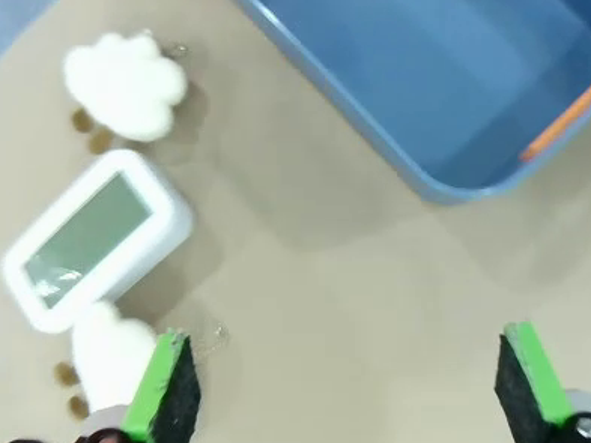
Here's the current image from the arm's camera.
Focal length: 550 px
Q1. The spot at pixel <521, 149> is how far from the spot at pixel <560, 164> in inches?
A1. 1.4 inches

Q2. Looking at this photo, what's the depth of the spot at pixel <116, 132> in inches?
A2. 15.6 inches

Q3. What's the depth of the spot at pixel <220, 233> in this frame in inches?
A3. 15.2 inches

Q4. Compute the depth of the spot at pixel <560, 164> in camera coordinates. Answer in inches.
A4. 13.9 inches

Q5. Quick one: depth of the spot at pixel <208, 215> in inches?
A5. 15.3 inches

Q6. what depth is the spot at pixel <286, 99> at
Answer in inches.
A6. 15.3 inches

